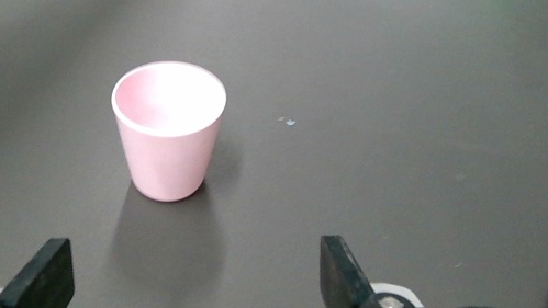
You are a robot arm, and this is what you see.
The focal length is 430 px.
Is the breadth of the pink cup @ (169, 103) smaller than 10 centimetres? Return a boolean.
Answer: True
So how far away from us is the pink cup @ (169, 103) in this picture? Tell me briefly.
Answer: It's roughly 32.2 centimetres from the lens.
